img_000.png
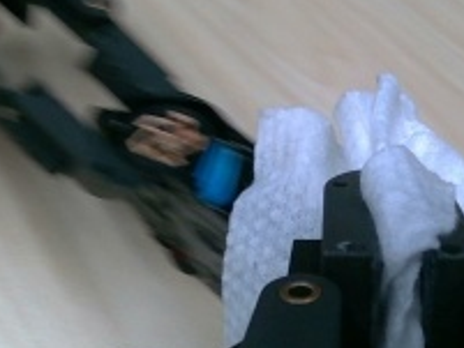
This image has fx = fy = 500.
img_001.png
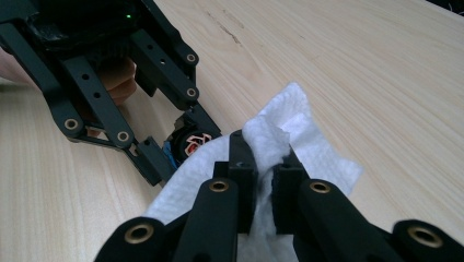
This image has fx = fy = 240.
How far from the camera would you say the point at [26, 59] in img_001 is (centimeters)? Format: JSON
{"answer_cm": 10.6}
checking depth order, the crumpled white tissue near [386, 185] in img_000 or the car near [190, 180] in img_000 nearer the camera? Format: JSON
{"answer": "crumpled white tissue"}
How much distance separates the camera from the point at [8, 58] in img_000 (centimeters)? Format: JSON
{"answer_cm": 25.7}
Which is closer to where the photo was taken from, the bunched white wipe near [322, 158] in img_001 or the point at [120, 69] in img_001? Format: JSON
{"answer": "bunched white wipe near [322, 158] in img_001"}
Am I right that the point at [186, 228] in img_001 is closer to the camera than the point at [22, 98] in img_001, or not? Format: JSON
{"answer": true}
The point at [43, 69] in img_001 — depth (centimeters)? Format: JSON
{"answer_cm": 10.7}
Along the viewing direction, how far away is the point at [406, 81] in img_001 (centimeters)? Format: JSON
{"answer_cm": 26.0}
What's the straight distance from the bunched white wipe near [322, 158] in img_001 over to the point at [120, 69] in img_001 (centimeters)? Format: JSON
{"answer_cm": 14.0}
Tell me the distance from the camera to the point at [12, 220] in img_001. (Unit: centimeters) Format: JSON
{"answer_cm": 15.9}
